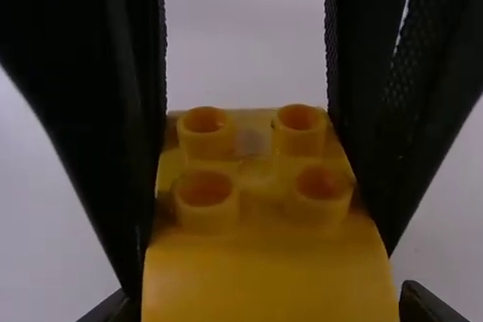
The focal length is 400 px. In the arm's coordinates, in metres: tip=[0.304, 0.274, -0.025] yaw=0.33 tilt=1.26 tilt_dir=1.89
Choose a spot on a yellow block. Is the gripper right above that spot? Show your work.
Yellow block: at (271, 298)
Where the gripper would land: (274, 306)
Error right in the picture: about -0.001 m
Error up in the picture: about -0.020 m (measured in the arm's xy plane; from this camera angle, the point appears above the landing spot)
Picture right, in the arm's axes = (cos(yaw), sin(yaw)) = (cos(0.33), sin(0.33)) = (0.946, 0.324)
Picture up, in the arm's axes = (-sin(yaw), cos(yaw)) = (-0.324, 0.946)
Move = error right * picture right + error up * picture up = -0.001 * (0.946, 0.324) + (-0.020) * (-0.324, 0.946) = (0.006, -0.019) m
Goal = tip + move = (0.304, 0.274) + (0.006, -0.019) = (0.310, 0.255) m
Distance to move = sqrt(0.006^2 + (-0.019)^2) = 0.01992 m
Lined up (within 0.02 m)? 0.01992 < 0.02, so yes
